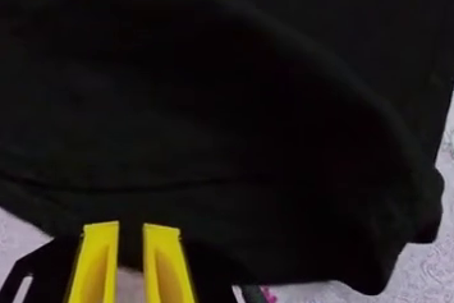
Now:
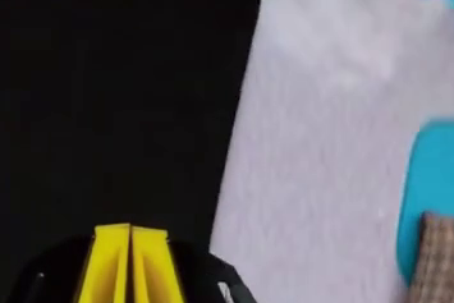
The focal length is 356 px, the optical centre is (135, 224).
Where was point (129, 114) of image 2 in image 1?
out of view
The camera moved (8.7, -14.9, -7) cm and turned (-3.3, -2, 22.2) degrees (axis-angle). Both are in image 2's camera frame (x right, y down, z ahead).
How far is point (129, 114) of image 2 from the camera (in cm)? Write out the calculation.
Same point in image 1: out of view, so can't triangulate
Depth by eye ≈ 19.5 cm
